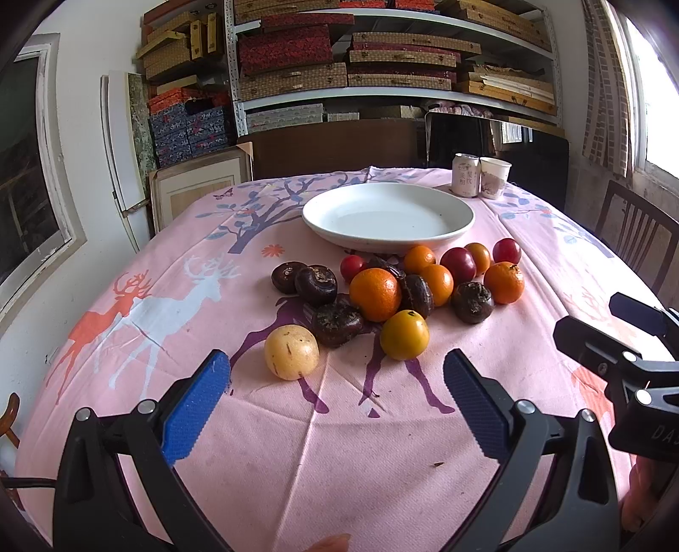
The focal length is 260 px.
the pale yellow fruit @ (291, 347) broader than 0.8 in yes
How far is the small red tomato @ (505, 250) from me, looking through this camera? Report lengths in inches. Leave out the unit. 10.4
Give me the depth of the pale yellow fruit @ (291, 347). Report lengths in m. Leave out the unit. 0.175
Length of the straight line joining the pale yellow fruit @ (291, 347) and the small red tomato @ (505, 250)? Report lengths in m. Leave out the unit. 0.263
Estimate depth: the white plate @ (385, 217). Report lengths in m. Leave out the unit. 0.404
